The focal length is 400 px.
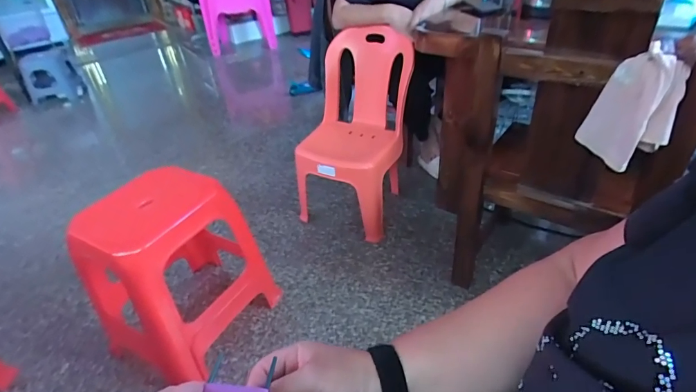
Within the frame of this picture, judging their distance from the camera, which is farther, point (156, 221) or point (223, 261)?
point (223, 261)

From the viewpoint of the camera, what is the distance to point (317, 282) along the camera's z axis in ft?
4.292

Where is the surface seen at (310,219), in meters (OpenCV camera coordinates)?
(-0.148, 0.091, 1.570)

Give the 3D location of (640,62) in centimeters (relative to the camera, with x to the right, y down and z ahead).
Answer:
(51.7, -23.5, 70.3)

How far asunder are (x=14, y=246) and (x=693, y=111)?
221.4 cm

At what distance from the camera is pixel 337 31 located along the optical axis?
148.9 cm

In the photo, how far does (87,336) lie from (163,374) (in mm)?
377

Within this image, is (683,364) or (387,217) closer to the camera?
(683,364)

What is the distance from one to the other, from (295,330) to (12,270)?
121.2 cm

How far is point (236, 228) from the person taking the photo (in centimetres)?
105.4

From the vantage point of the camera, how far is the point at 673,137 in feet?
2.368

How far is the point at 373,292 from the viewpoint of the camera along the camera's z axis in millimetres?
1269

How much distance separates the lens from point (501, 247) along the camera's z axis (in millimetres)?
1417

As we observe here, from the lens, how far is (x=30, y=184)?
2040 millimetres

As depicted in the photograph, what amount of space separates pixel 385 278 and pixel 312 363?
1022 millimetres

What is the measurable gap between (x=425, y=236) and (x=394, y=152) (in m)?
0.333

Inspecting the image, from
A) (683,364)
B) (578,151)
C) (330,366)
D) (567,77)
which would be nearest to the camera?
(683,364)

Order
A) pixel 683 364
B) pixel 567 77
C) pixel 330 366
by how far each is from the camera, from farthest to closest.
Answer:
1. pixel 567 77
2. pixel 330 366
3. pixel 683 364

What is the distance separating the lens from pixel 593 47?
0.753 m

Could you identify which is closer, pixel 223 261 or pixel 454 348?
pixel 454 348

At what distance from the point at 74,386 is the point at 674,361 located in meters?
1.317

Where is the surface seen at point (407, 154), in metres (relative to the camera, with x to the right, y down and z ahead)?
(0.254, -0.180, 1.714)

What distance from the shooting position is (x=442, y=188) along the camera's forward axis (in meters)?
1.508
